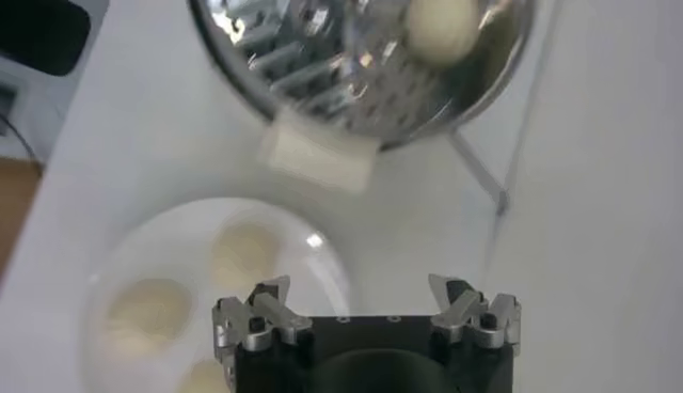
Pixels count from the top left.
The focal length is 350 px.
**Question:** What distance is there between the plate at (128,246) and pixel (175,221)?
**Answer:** 5.5 centimeters

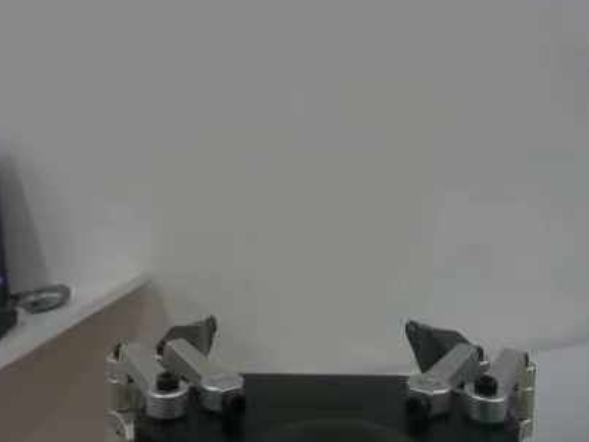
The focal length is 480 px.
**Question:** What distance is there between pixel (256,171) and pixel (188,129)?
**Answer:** 11.6 centimeters

